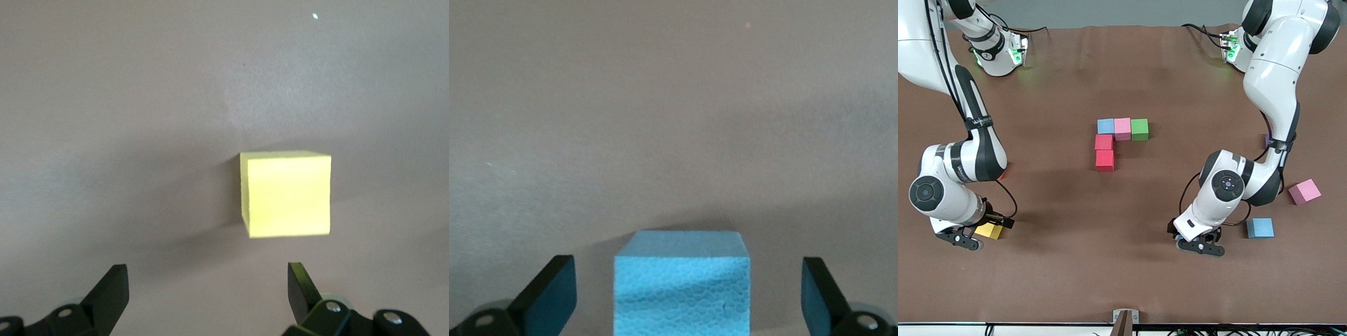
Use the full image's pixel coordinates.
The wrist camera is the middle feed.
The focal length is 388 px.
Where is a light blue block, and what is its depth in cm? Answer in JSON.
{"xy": [680, 296], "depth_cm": 16.6}
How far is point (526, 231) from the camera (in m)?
0.23
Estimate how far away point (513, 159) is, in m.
0.23
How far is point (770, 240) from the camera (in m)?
0.23
